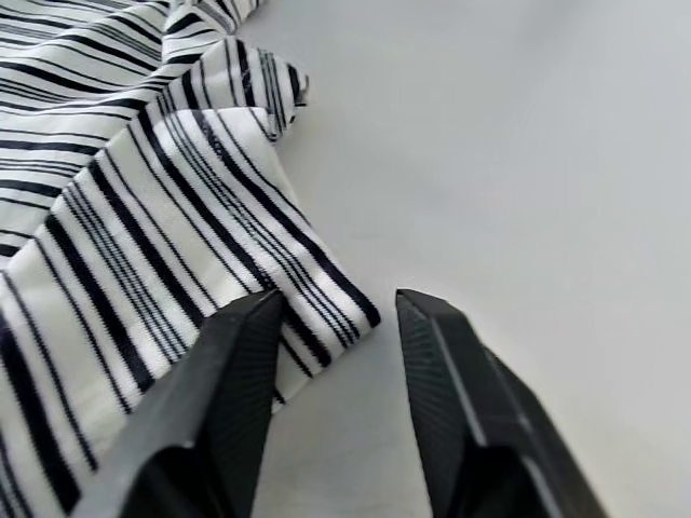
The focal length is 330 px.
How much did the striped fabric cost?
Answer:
The photo can't tell me what the striped fabric cost.
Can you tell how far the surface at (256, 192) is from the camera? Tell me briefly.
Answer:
The surface at (256, 192) is at a depth of 0.105 metres.
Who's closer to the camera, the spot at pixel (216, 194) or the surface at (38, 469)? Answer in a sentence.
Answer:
Of the surface at (38, 469) and the spot at pixel (216, 194), the one nearer the lens is the surface at (38, 469).
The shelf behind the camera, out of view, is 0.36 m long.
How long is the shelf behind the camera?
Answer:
The shelf behind the camera is 0.36 m long.
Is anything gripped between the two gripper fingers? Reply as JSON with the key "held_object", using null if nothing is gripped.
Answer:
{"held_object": null}
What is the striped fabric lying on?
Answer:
The striped fabric is lying on a plain, pale surface.
